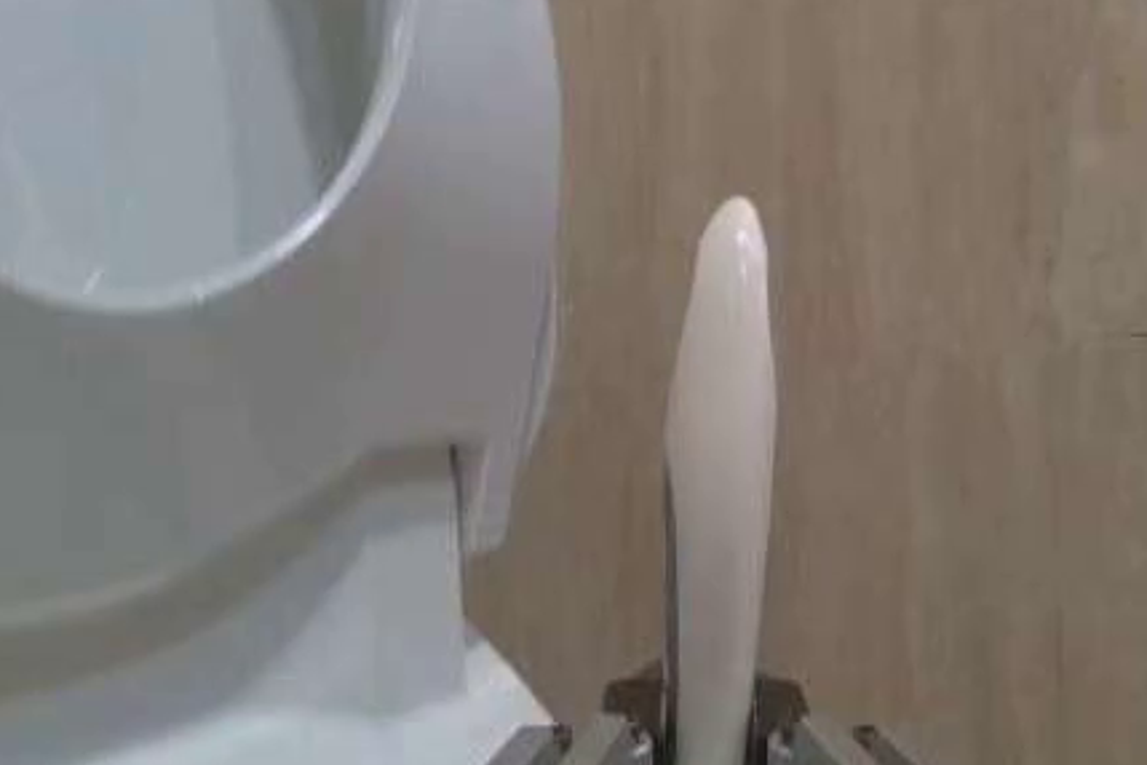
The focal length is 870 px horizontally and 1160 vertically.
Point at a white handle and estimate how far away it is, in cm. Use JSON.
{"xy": [723, 375], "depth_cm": 16.7}
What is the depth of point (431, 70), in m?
0.316
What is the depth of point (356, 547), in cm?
35.9
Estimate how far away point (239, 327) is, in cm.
27.9
